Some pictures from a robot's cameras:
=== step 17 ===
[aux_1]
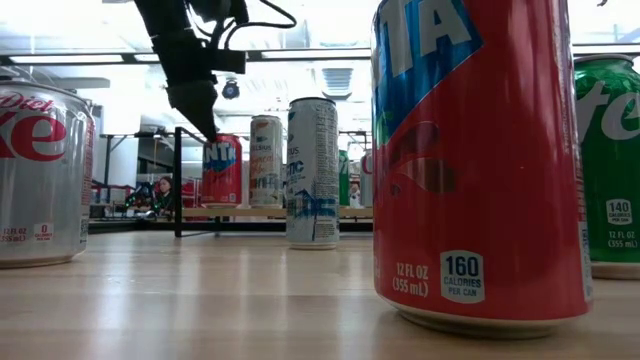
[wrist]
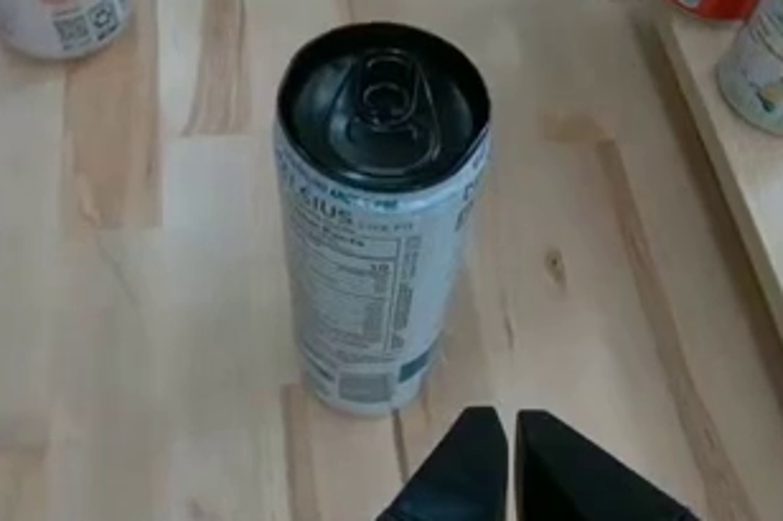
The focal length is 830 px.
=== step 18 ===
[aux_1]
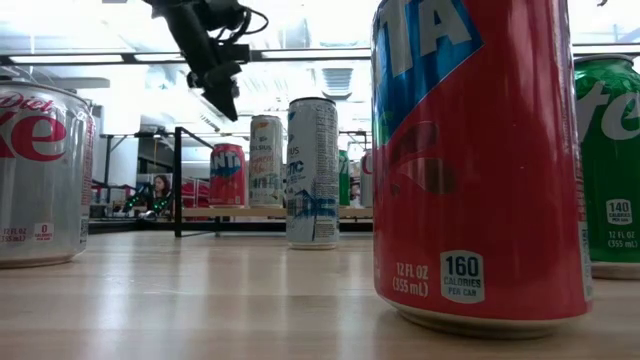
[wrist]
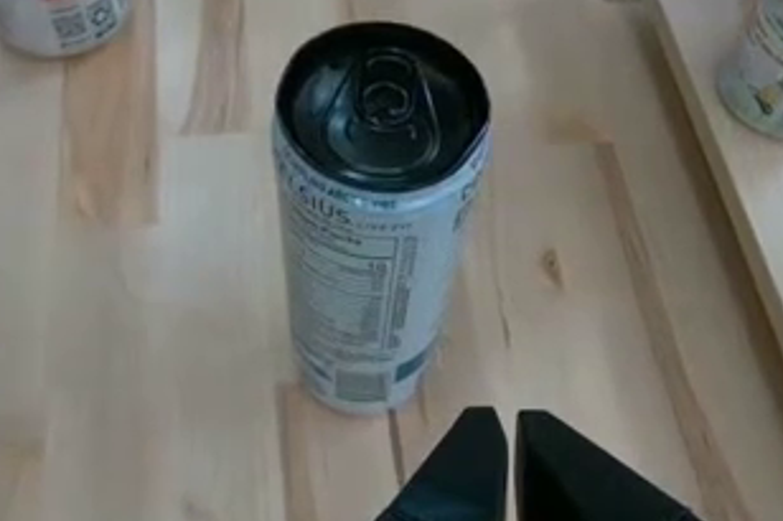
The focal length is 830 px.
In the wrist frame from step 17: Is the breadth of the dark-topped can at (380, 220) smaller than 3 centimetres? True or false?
False

